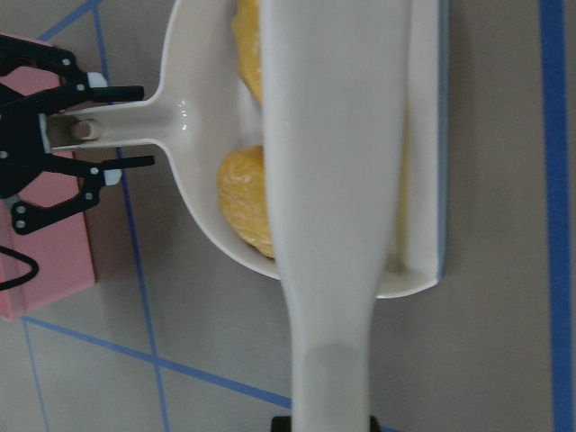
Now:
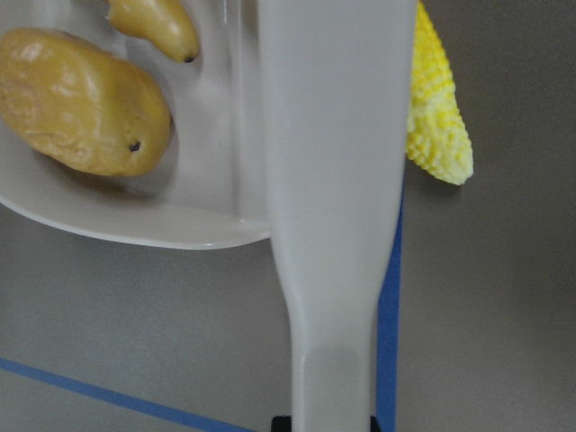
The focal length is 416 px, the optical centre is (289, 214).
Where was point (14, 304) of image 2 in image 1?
[216, 328]
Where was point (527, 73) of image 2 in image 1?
out of view
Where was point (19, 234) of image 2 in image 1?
[219, 272]
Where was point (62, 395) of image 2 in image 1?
[256, 404]
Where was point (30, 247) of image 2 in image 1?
[228, 282]
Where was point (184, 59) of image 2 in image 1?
hidden
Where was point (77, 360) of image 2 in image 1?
[269, 375]
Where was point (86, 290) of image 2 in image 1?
[276, 317]
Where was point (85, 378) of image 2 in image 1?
[276, 390]
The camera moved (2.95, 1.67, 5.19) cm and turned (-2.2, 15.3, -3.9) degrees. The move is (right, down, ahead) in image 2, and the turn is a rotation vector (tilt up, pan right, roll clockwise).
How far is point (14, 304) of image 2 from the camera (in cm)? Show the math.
In image 1: (216, 328)
Lens distortion: small
Corrected for the turn = (216, 328) rotated by (2.2, -15.3, 3.9) degrees = (86, 311)
Disparity in x = 86 − 14 = 72 px
Pixels from centre = 86 − 289 = -203 px
Depth = (focal length × move right − pixels from centre × move ahead) / disparity = (416 × 2.95 − (-203) × 5.19) / 72 = (1227.2 − (-1053.57)) / 72 = 2280.77 / 72 = 31.7 cm
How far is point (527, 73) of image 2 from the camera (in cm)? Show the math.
In image 1: out of view, so can't triangulate
Depth ≈ 16.0 cm
